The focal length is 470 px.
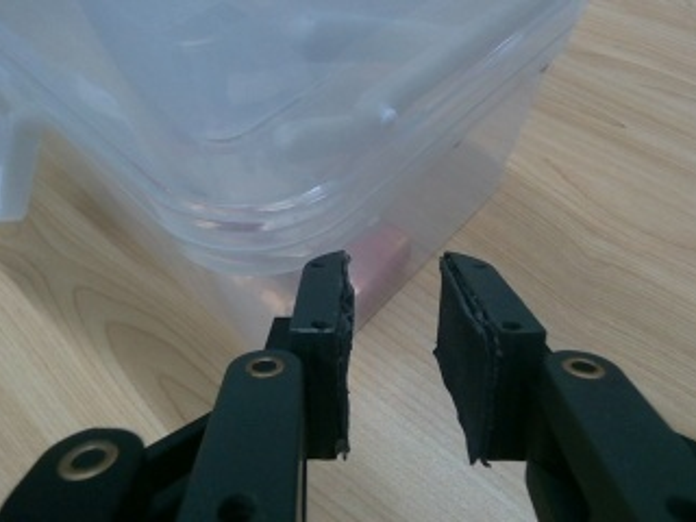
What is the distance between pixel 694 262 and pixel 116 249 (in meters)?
0.296

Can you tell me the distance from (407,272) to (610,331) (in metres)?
0.098

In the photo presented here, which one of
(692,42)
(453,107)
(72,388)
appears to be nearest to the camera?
(453,107)

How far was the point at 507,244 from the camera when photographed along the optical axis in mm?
244

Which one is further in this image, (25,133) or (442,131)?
(25,133)

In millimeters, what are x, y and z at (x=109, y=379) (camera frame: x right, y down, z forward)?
(-104, 52, 207)

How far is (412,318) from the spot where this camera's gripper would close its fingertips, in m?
0.114

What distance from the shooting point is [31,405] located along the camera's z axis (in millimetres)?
201

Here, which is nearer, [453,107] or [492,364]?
[492,364]

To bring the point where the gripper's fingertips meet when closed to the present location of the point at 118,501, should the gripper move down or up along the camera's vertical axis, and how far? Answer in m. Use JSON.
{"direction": "down", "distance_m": 0.020}

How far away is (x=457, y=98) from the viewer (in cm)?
15.1

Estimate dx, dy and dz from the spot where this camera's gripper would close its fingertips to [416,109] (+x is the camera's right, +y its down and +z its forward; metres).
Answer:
(0.010, -0.051, 0.025)

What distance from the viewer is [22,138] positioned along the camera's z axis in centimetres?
17.4

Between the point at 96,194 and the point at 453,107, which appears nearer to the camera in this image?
the point at 453,107

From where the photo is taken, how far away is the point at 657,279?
232mm

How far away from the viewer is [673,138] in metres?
0.285

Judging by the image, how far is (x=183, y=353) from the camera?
8.39 inches

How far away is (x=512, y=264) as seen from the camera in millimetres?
238

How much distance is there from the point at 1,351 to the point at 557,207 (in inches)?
11.18

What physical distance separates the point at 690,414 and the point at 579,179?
0.437ft

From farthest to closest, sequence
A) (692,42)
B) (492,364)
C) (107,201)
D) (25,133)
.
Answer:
(692,42) → (107,201) → (25,133) → (492,364)

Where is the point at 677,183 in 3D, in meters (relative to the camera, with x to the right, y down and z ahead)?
(0.188, -0.044, 0.265)

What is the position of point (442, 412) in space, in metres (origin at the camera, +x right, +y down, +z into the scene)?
(0.040, 0.064, 0.200)

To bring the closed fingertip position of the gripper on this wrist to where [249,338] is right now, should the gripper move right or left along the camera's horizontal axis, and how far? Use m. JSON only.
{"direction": "left", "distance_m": 0.055}

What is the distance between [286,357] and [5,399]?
193 millimetres

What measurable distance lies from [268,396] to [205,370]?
0.156m

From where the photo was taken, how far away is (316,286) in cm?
9.1
